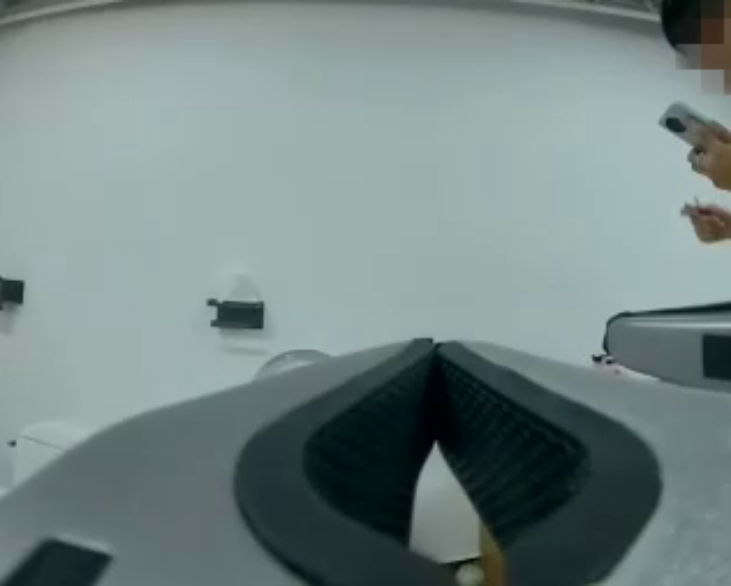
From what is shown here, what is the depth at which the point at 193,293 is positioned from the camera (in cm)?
130.0

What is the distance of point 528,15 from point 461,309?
5.256 feet

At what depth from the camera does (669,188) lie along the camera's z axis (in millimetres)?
1291

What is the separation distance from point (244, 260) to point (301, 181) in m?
0.364

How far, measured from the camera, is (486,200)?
4.250 ft

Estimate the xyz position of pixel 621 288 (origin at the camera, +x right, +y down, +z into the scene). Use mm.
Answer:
(1074, 46, 1280)

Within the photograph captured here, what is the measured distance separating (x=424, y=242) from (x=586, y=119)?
3.386 ft

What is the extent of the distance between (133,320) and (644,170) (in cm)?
234.4

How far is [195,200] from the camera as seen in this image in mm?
1309

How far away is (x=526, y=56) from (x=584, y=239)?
963 mm

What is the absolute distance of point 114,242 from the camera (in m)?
1.311

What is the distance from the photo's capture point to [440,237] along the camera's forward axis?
1.292 m

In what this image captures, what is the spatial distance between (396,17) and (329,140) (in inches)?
29.79

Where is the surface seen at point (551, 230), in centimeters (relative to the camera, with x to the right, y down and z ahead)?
(76.0, -22.4, 129.0)

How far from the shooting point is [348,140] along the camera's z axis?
4.285ft

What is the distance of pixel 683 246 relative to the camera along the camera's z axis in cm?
128.4

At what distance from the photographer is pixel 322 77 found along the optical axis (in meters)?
1.316

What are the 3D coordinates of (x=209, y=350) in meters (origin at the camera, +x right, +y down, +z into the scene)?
(-0.558, 0.225, 1.293)
